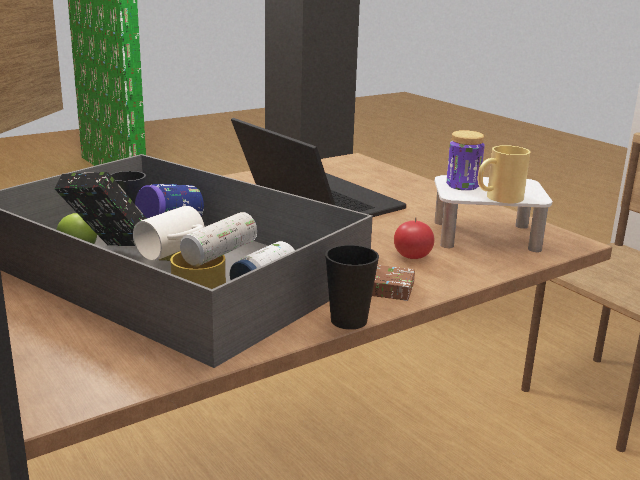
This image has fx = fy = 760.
Depth reading at the can near (218,239)?
A) 1.20 m
B) 1.98 m
A) 1.20 m
Which of the two, point (240,345) or the box near (101,205), is further from the camera?
A) point (240,345)
B) the box near (101,205)
B) the box near (101,205)
Relative to the camera, is the jar near (168,199) farther off than point (290,114)?
A) No
B) Yes
A) No
Which is at a greater distance from the camera, the mug near (506,174) or point (215,281)?
A) the mug near (506,174)
B) point (215,281)
A) the mug near (506,174)
At what distance from the camera does point (229,260) appear?
A) 1.42 m
B) 0.55 m
C) 0.88 m
D) 2.29 m
A) 1.42 m
